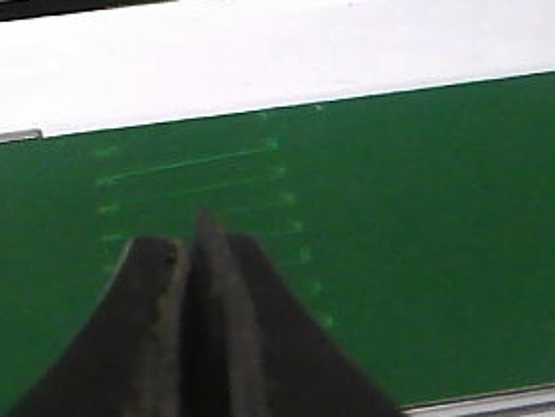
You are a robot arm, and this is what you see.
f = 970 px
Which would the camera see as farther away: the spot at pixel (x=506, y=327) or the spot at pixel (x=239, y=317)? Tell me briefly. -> The spot at pixel (x=506, y=327).
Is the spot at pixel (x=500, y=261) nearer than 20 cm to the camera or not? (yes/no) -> No
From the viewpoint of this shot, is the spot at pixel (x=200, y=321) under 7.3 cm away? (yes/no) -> No
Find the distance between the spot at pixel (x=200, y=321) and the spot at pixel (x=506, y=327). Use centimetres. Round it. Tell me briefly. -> Somewhere around 27 cm.
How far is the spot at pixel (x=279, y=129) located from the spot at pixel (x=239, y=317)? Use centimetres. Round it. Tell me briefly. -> About 33 cm.
